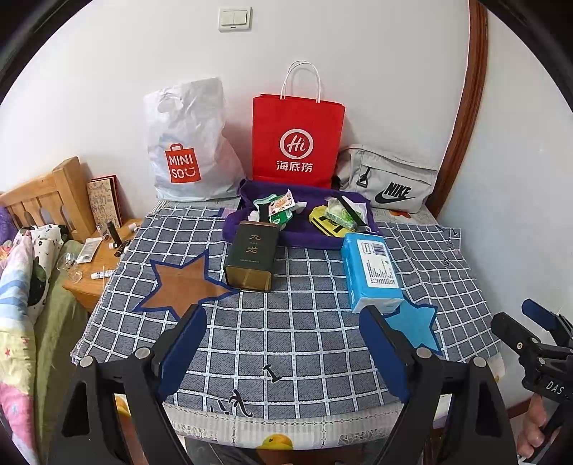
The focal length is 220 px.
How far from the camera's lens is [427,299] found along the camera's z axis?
1.251ft

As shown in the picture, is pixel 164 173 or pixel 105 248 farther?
pixel 105 248

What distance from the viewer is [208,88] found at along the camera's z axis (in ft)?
1.13

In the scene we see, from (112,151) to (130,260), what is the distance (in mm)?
518

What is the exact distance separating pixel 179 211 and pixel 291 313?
0.38 m

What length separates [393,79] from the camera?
0.46 meters

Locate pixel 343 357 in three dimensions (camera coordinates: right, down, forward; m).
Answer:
(0.094, 0.171, 0.307)

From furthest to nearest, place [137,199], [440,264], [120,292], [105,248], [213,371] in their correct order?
1. [137,199]
2. [105,248]
3. [440,264]
4. [120,292]
5. [213,371]

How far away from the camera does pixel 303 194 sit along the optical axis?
1.974 feet

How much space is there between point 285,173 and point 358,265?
0.34m

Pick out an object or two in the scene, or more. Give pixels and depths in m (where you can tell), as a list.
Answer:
- purple tray [304, 235]: 0.452 m
- light switch [235, 18]

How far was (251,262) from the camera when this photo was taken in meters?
0.35

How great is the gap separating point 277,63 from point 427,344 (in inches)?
29.77

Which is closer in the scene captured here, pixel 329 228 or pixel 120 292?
pixel 120 292

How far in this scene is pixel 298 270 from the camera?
0.43 metres

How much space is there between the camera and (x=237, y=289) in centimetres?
38.5

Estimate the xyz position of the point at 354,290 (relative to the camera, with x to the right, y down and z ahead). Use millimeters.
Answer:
(123, 73, 362)

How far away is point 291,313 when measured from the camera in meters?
0.36
